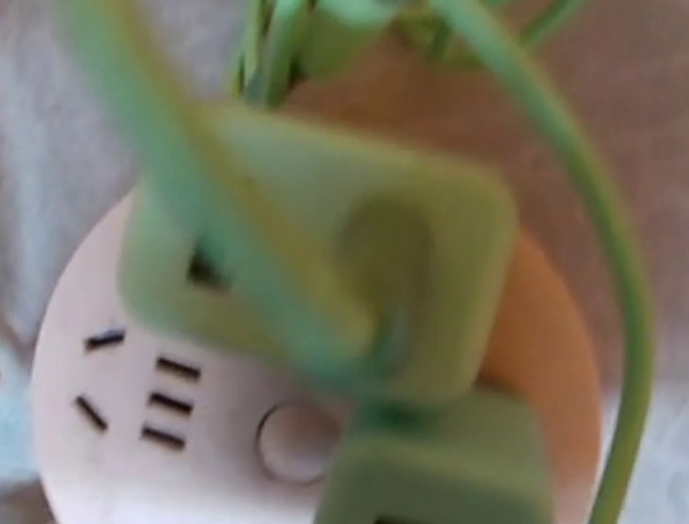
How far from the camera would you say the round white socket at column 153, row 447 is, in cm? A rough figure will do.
13

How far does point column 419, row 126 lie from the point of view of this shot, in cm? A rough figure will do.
15

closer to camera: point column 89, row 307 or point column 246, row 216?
point column 246, row 216

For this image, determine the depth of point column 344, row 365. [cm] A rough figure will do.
8

